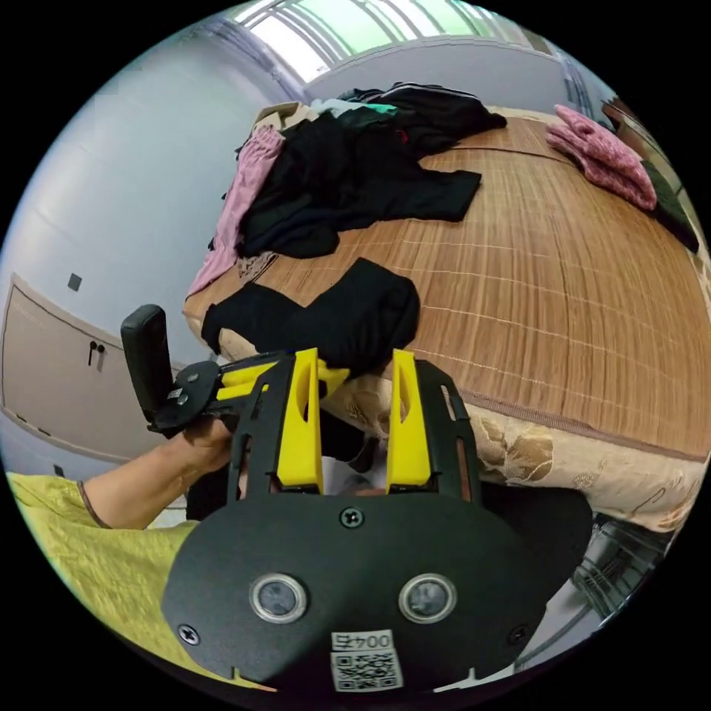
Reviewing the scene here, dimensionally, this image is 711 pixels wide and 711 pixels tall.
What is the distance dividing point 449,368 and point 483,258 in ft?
0.768

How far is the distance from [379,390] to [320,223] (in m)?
0.512

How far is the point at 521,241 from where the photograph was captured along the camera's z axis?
29.8 centimetres

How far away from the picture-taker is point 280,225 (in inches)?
22.06

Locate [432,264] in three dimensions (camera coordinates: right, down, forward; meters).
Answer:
(0.148, -0.190, 0.370)

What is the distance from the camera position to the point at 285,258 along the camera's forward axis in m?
0.608

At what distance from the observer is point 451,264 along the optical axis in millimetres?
351

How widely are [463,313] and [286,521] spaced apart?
35.2cm

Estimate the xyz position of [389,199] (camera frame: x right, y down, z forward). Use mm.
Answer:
(87, -441, 466)

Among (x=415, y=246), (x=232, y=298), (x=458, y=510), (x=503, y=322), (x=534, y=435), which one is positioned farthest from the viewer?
(x=232, y=298)

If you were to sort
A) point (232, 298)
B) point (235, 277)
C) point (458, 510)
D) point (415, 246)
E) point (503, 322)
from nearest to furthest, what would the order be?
1. point (458, 510)
2. point (503, 322)
3. point (415, 246)
4. point (232, 298)
5. point (235, 277)

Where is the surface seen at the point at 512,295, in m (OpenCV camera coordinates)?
(0.262, -0.108, 0.283)

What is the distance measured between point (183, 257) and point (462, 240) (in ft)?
6.121

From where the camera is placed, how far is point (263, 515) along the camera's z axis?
0.143 ft

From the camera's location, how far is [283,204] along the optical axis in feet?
1.798

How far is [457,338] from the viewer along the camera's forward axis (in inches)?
11.94

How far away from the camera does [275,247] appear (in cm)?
61.6

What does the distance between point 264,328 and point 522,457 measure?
562mm

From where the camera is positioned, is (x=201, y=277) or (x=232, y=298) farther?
(x=201, y=277)

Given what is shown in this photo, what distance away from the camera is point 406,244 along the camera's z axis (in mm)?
415

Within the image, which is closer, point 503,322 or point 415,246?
point 503,322

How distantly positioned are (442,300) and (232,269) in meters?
0.928
